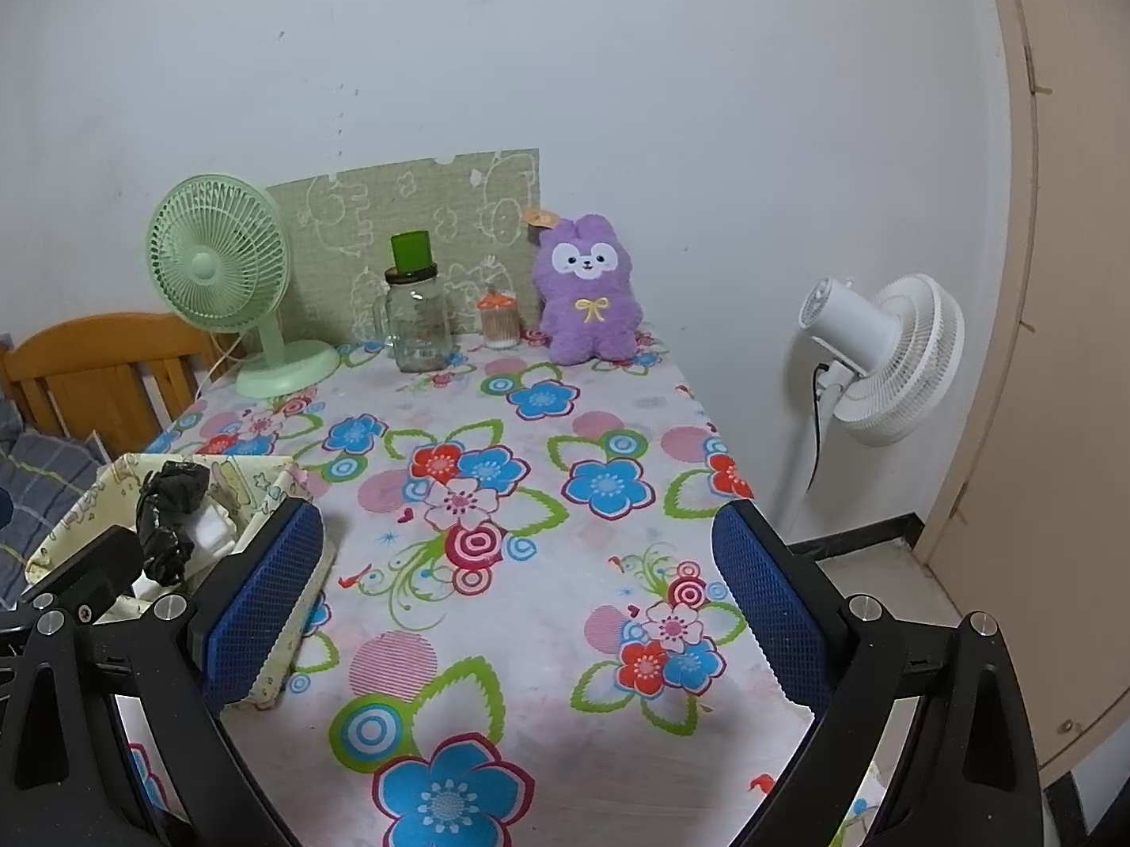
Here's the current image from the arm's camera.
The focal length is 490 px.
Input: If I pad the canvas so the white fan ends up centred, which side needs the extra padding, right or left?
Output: right
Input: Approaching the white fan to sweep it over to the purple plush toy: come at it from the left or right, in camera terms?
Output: right
